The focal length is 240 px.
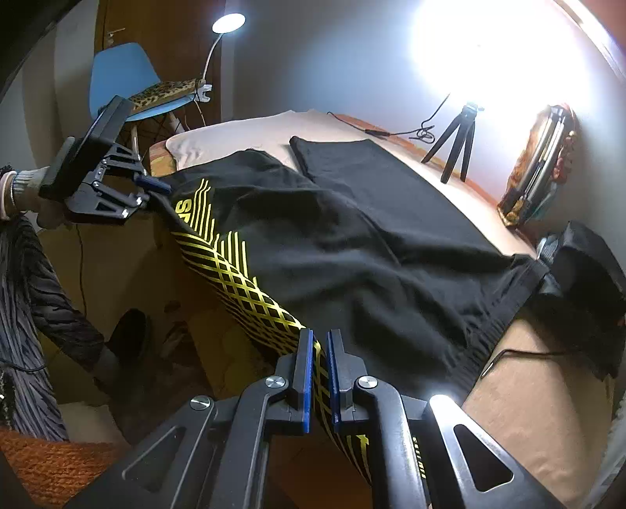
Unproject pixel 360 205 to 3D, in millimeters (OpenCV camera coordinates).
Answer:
(58, -82, 289)

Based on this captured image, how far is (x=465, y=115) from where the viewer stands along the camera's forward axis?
329 mm

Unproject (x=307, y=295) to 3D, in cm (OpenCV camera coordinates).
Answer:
(-0.6, 1.9, 19.3)

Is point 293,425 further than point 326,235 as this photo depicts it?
No

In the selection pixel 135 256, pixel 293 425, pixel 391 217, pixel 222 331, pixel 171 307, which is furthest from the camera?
pixel 135 256

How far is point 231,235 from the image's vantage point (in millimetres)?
229

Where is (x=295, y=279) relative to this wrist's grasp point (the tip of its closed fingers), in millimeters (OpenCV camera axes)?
(-16, -30, 73)

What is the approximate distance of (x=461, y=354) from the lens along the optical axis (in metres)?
0.170

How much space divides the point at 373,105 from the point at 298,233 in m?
0.636

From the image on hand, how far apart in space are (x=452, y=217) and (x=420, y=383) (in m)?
0.262

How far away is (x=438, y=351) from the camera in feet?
0.552

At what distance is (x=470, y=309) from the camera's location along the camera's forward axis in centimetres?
20.3

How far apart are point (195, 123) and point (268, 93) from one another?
0.596 metres

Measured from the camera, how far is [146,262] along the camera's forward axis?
642mm

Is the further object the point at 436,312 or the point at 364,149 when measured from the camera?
the point at 364,149

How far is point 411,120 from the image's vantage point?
21.14 inches

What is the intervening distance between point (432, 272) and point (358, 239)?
8.6 centimetres

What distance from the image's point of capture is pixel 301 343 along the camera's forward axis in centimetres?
10.3

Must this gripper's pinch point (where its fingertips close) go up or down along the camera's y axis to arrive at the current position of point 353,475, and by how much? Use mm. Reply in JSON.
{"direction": "down", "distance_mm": 104}

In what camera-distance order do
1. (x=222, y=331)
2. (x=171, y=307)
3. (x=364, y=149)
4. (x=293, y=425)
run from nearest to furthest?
(x=293, y=425)
(x=222, y=331)
(x=364, y=149)
(x=171, y=307)

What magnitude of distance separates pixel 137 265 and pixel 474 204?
0.927m

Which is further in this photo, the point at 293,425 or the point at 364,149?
the point at 364,149

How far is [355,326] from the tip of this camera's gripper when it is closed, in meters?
0.063

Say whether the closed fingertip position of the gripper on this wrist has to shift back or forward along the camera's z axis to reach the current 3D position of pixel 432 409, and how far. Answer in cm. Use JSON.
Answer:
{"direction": "back", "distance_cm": 6.9}

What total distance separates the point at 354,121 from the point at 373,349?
0.708m

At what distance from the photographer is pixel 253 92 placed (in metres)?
1.106

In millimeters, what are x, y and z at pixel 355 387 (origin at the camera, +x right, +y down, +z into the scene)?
(14, 39, 74)
